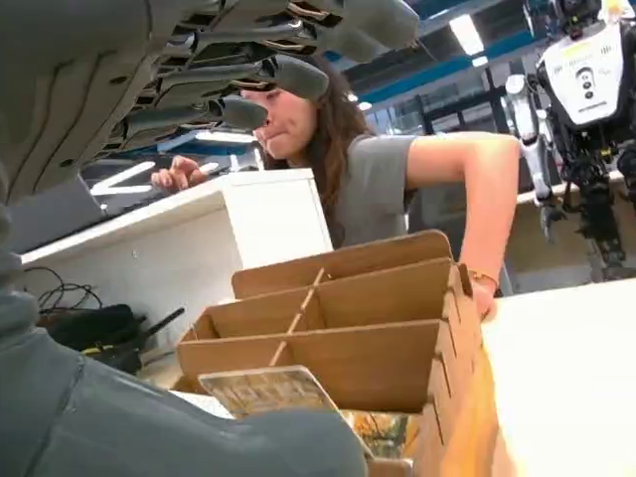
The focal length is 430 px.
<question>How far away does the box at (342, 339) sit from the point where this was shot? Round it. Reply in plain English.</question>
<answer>In this image, the depth of the box at (342, 339) is roughly 23 centimeters.</answer>
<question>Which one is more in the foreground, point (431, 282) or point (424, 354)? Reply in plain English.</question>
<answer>Measured from the camera, the closer of point (431, 282) and point (424, 354) is point (424, 354).</answer>
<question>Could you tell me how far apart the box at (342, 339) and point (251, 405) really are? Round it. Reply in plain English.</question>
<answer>The estimated distance from point (251, 405) to the box at (342, 339) is 8 centimeters.</answer>
